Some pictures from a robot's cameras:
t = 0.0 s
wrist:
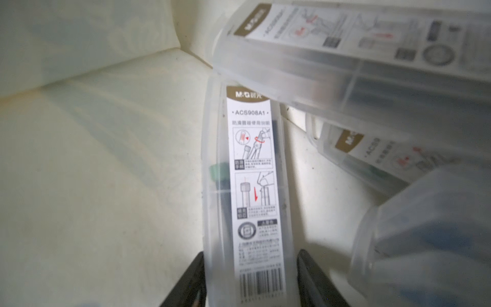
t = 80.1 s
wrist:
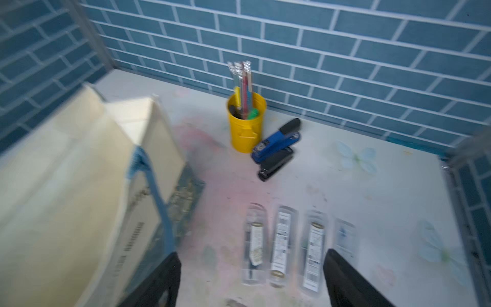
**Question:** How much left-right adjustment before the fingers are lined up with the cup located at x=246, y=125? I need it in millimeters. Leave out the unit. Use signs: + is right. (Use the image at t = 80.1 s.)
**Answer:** -6

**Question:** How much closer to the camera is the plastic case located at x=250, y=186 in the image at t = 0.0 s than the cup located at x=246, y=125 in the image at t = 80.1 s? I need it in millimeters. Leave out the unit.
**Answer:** 295

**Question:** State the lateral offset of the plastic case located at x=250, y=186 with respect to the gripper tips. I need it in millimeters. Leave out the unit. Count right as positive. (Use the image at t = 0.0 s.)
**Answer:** 1

